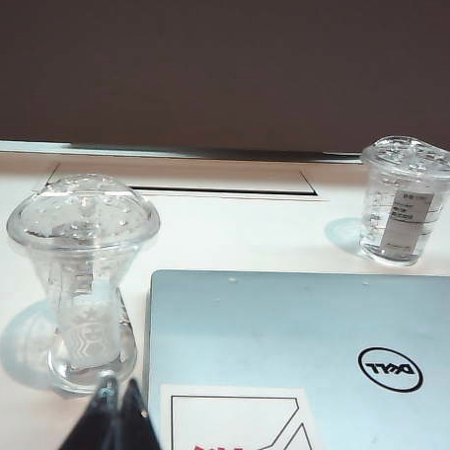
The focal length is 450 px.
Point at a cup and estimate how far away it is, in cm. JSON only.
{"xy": [414, 174], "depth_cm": 40.7}
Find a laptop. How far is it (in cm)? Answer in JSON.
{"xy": [375, 348], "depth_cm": 32.0}
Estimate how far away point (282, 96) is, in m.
0.686
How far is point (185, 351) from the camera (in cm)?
31.0
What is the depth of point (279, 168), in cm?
71.4
